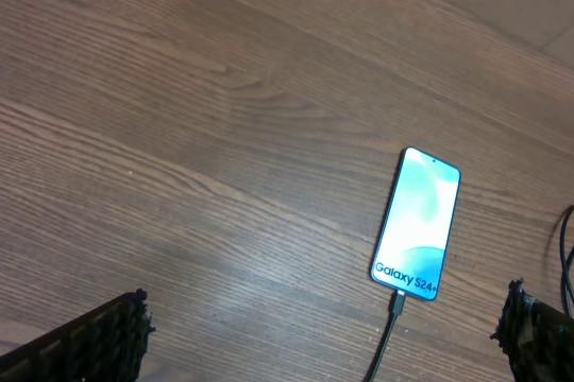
The Euclidean distance from the gripper fingertips to the phone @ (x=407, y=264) is 28 centimeters.
